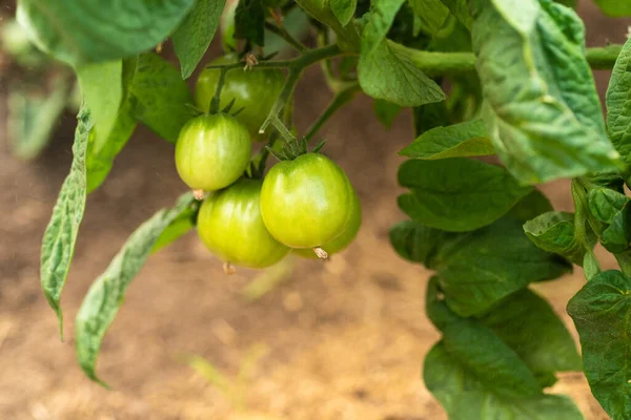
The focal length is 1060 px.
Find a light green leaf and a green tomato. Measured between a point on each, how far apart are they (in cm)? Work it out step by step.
Light green leaf: pixel (65, 221), depth ≈ 59.6 cm
Green tomato: pixel (306, 201), depth ≈ 58.1 cm
Gap across the image ≈ 13.6 cm
Depth gap = 59.6 − 58.1 = 1.5 cm
Distance = √(gap across the image² + depth gap²) = √(13.6² + 1.5²) = 13.7 cm
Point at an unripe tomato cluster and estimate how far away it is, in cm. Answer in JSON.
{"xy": [268, 202], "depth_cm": 59.4}
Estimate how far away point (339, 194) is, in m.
0.59
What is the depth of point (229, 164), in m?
0.62
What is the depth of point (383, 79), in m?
0.53
